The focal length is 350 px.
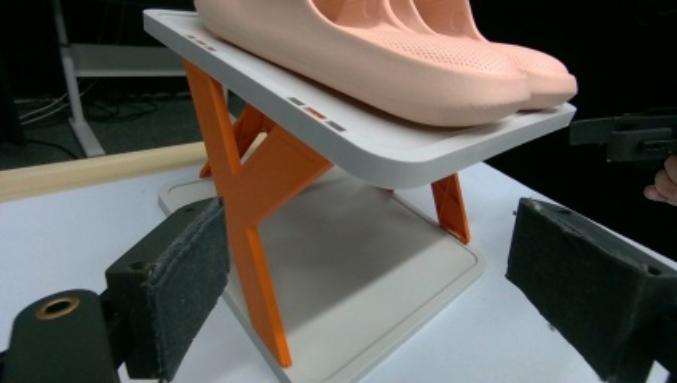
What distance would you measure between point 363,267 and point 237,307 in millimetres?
114

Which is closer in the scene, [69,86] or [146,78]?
[69,86]

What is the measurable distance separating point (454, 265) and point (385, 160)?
0.808ft

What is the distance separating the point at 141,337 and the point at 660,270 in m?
0.096

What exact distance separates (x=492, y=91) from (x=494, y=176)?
0.455 m

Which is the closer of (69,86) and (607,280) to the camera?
(607,280)

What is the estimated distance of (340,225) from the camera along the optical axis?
0.350 m

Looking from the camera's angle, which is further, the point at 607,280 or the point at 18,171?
the point at 18,171

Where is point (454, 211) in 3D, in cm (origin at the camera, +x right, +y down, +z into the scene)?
(12.4, 2.2, 36.4)

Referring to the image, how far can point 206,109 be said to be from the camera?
8.22 inches

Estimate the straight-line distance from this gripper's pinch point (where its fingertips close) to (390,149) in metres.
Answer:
0.030

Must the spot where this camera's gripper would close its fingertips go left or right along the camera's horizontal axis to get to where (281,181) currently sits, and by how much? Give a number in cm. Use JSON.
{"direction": "left", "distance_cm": 3.7}

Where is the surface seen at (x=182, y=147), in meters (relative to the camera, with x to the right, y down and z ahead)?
(-0.213, -0.060, 0.477)

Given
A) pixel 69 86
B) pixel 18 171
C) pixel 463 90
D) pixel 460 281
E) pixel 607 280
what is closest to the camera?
pixel 607 280

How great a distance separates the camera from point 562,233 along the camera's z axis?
7.8cm

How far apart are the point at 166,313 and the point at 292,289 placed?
0.689 ft

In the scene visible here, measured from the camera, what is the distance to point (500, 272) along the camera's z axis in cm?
35.6

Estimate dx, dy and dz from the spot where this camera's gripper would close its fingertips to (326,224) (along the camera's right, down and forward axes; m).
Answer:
(-0.021, 0.027, 0.235)

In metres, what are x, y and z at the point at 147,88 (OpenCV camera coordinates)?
(-1.142, -0.617, 2.074)

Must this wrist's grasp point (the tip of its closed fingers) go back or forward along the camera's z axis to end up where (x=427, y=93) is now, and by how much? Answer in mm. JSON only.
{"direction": "forward", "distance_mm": 35}

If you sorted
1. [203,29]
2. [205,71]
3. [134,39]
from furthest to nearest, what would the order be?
[134,39] > [203,29] > [205,71]

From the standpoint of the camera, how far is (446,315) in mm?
293

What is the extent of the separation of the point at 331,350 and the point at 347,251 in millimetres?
102

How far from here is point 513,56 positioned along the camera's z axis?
8.54 inches

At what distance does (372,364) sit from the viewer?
23.4 centimetres

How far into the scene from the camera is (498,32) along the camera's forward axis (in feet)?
4.064

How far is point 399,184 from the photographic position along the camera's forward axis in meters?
0.128
